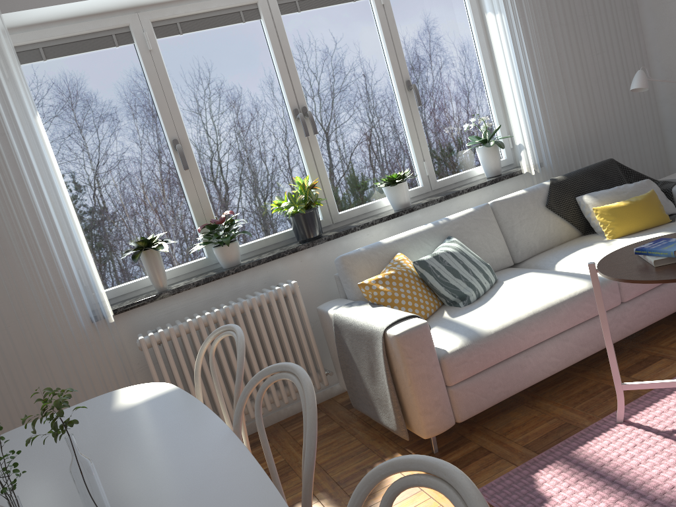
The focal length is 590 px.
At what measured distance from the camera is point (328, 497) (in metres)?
2.48

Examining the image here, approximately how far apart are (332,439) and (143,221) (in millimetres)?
1601

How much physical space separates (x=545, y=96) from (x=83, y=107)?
9.51ft

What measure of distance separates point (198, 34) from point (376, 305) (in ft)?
6.24

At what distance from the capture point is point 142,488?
4.20 ft

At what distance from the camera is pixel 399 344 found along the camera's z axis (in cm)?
241

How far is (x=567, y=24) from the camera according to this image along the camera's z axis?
397 centimetres

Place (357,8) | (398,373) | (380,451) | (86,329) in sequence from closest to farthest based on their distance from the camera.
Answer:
(398,373)
(380,451)
(86,329)
(357,8)

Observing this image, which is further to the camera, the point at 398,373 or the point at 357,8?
the point at 357,8

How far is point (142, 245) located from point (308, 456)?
2199 mm

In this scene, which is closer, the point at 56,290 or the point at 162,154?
the point at 56,290

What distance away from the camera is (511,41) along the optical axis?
12.5 ft

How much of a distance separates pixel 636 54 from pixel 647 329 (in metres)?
2.22

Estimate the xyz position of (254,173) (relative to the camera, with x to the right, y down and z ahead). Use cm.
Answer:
(-51, -54, 355)

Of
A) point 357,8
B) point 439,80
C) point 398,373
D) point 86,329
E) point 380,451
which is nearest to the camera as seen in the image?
point 398,373

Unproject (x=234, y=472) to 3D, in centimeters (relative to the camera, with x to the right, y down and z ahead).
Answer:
(-22, 44, 123)

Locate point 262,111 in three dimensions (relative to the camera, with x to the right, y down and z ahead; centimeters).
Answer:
(-46, -92, 355)

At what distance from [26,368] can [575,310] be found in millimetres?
2632

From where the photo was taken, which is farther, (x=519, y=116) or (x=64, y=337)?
(x=519, y=116)

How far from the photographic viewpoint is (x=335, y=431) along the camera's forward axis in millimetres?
3065

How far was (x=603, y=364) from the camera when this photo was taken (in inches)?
116

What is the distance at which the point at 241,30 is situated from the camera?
11.4ft

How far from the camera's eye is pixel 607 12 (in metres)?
4.10
